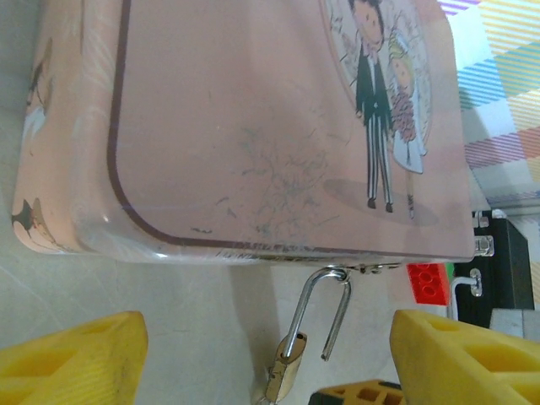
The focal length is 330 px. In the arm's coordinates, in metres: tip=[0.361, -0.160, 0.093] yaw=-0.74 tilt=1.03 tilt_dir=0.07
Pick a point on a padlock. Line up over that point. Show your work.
Padlock: at (287, 364)
Going straight down, the gripper lands at: (267, 328)
Offset right in the picture ~ 0.075 m
Offset up in the picture ~ -0.032 m
Picture right, in the arm's axes = (cos(yaw), sin(yaw)) = (cos(-0.74), sin(-0.74)) = (0.738, -0.674)
Picture up, in the arm's axes = (-sin(yaw), cos(yaw)) = (0.674, 0.738)
Move = offset right * picture right + offset up * picture up = 0.075 * (0.738, -0.674) + (-0.032) * (0.674, 0.738) = (0.034, -0.074) m
New position = tip + move = (0.361, -0.160) + (0.034, -0.074) = (0.395, -0.234) m
Length of the move = sqrt(0.034**2 + (-0.074)**2) = 0.081 m
Already lined up (within 0.02 m)? 0.081 >= 0.02, so no
